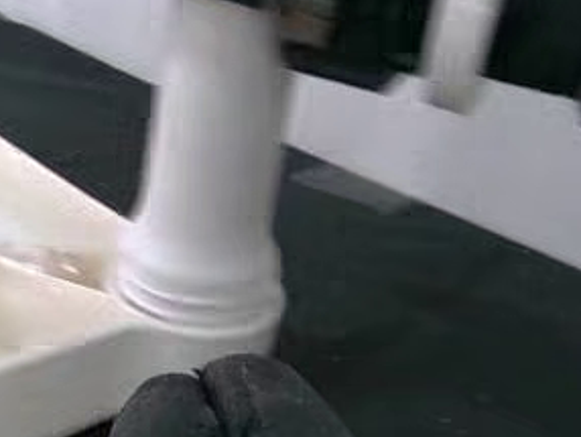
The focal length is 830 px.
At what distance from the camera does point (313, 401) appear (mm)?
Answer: 81 millimetres.
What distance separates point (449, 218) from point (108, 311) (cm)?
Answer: 23.3 centimetres.
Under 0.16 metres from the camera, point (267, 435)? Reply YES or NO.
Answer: YES.
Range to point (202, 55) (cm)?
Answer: 20.2 centimetres.
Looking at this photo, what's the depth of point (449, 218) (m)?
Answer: 0.426 metres.
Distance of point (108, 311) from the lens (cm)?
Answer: 23.3 centimetres.
